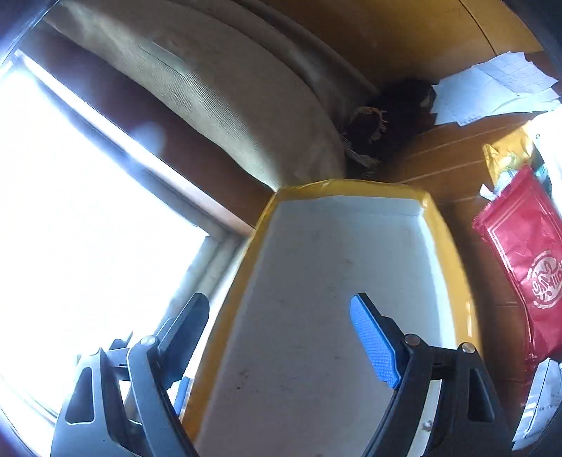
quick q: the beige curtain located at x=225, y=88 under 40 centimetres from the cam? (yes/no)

Yes

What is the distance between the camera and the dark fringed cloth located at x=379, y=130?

Roughly 36.7 centimetres

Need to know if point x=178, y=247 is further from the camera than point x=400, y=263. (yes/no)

Yes

